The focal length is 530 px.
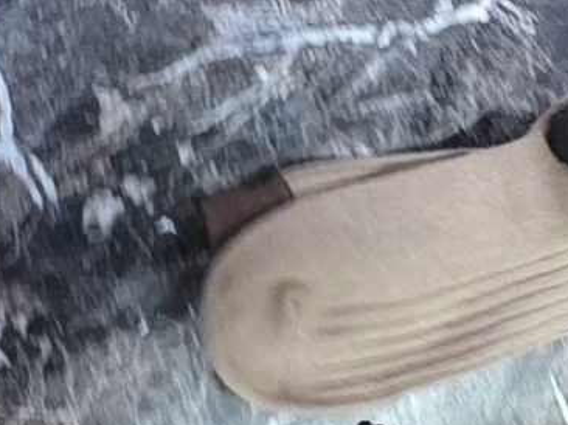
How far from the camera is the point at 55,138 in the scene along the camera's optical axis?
0.169m

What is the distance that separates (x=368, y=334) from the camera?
182 millimetres

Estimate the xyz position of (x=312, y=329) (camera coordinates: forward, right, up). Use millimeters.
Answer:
(177, 10, -39)

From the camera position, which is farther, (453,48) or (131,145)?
(453,48)

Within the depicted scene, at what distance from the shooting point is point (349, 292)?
0.180 m

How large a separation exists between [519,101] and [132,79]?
15.4 centimetres

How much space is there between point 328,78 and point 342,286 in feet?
0.243

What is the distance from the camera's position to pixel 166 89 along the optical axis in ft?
0.583

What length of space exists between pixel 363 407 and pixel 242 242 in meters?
0.075

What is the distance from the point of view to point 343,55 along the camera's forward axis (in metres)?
0.191

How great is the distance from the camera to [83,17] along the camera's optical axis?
0.173 metres

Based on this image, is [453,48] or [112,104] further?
[453,48]

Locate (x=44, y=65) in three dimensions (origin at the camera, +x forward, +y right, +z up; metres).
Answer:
(0.169, -0.084, 0.051)

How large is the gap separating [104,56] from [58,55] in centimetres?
1.7

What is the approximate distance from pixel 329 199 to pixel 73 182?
8.7 centimetres

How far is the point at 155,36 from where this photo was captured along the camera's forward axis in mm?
178

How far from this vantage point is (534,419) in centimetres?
20.1

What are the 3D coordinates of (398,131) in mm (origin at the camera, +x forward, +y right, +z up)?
(193, 43, 30)

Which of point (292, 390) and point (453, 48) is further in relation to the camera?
point (453, 48)

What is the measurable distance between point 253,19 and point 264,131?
1.65 inches

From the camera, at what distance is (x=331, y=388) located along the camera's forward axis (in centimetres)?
18.0
